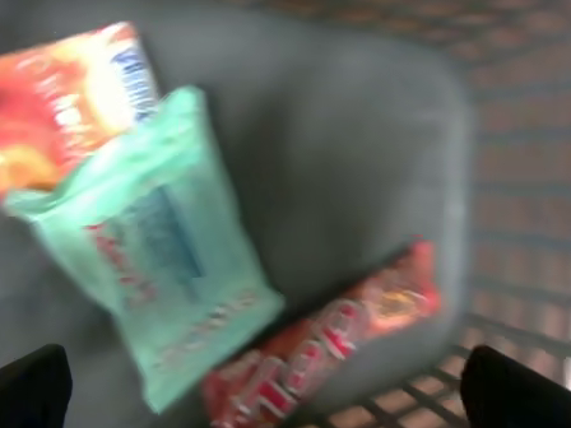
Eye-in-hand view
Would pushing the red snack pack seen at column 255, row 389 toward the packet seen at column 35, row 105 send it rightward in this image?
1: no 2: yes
1: no
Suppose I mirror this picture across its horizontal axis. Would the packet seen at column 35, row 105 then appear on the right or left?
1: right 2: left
2: left
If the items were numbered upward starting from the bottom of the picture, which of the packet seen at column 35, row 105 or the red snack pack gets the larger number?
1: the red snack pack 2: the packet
2: the packet
